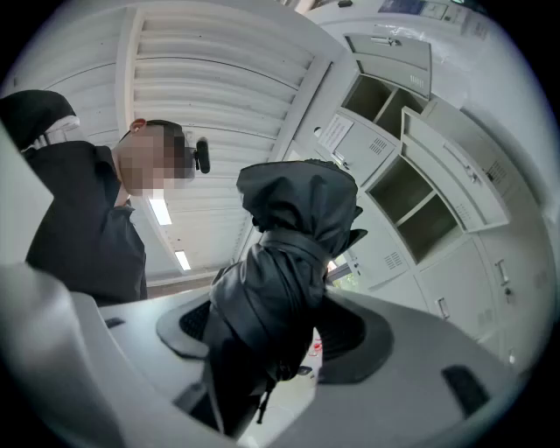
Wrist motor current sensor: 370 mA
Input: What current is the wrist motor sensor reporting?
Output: The wrist motor sensor is reporting 370 mA.
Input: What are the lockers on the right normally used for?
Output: They are normally used for storing belongings.
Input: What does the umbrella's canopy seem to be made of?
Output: It seems to be made of fabric.
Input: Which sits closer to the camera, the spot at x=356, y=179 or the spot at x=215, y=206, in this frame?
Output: spot at x=356, y=179
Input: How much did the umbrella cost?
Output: I can't tell from the photo how much the umbrella cost.
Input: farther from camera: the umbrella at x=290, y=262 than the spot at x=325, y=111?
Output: No.
